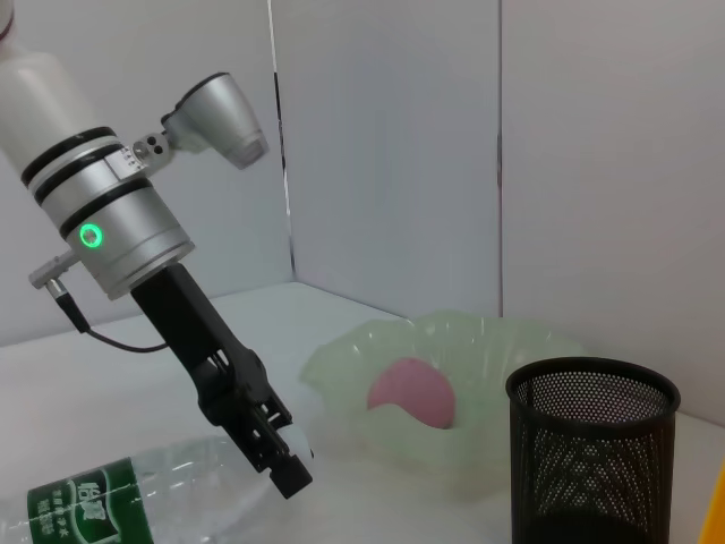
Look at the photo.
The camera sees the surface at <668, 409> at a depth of 13 inches.
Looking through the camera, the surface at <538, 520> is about 13 inches away.
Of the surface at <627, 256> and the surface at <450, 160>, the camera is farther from the surface at <450, 160>.
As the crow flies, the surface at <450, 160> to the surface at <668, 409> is 15 inches.
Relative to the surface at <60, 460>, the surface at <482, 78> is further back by 4 inches.
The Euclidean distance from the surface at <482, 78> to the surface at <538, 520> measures 16 inches.
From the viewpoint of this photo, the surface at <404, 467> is 18 inches away.
